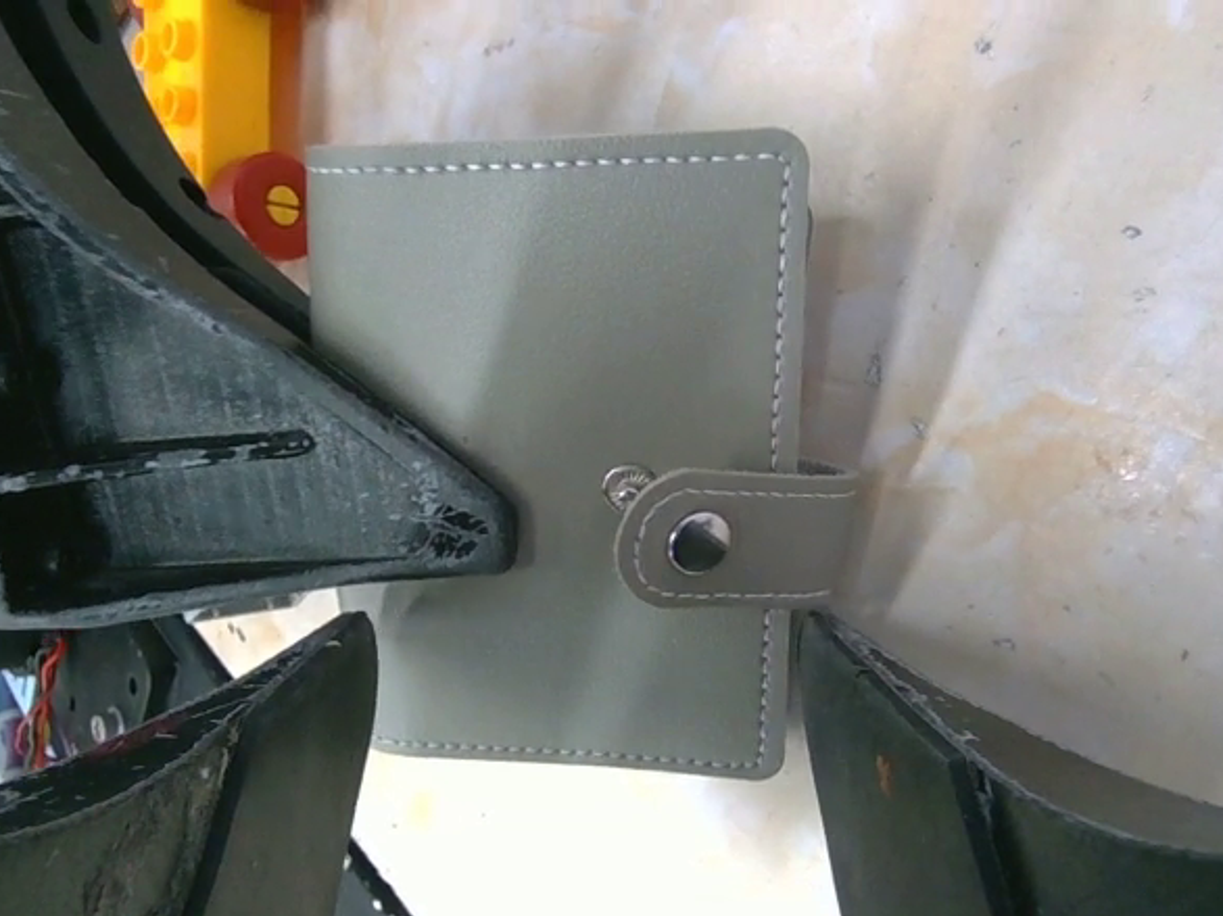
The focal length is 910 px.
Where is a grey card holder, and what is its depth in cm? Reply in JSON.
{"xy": [558, 276], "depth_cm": 13.0}
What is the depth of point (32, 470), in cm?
13.5
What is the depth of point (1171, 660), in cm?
12.2
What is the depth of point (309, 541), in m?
0.145
